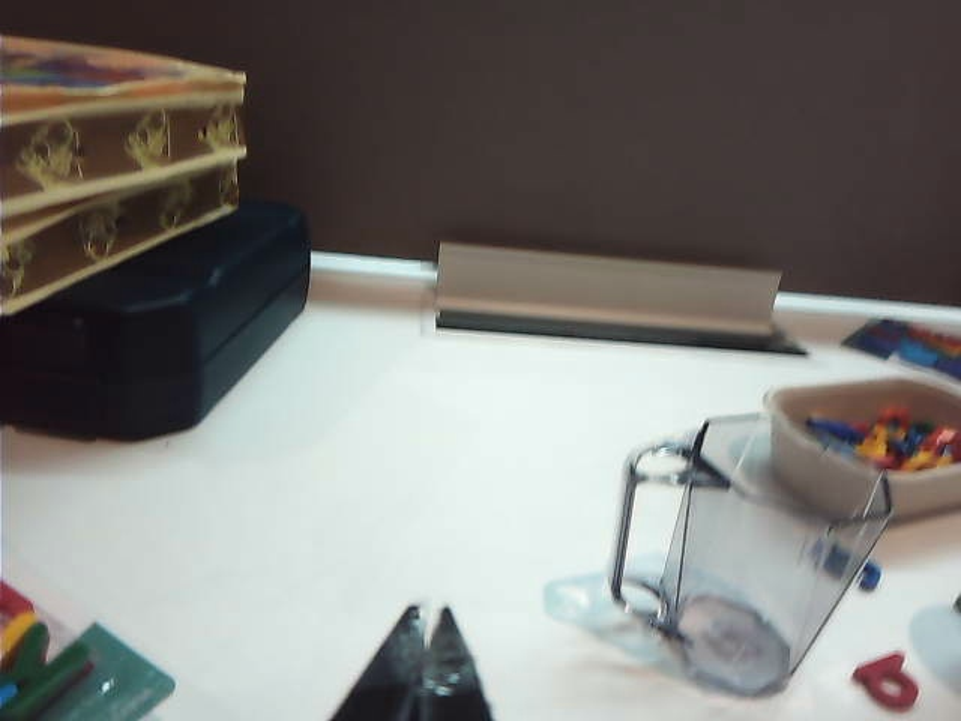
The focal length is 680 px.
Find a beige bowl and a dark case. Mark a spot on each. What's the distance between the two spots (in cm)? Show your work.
Beige bowl: at (835, 481), depth: about 41.6 cm
Dark case: at (128, 356), depth: about 39.1 cm
Gap in the image plane: about 42.3 cm
Depth gap = 41.6 - 39.1 = 2.5 cm
Total distance = sqrt(gap in the image plane^2 + depth gap^2) = sqrt(42.3^2 + 2.5^2) = 42.4 cm
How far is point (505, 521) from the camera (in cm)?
39.2
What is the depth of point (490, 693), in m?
0.291
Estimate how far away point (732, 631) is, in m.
0.293
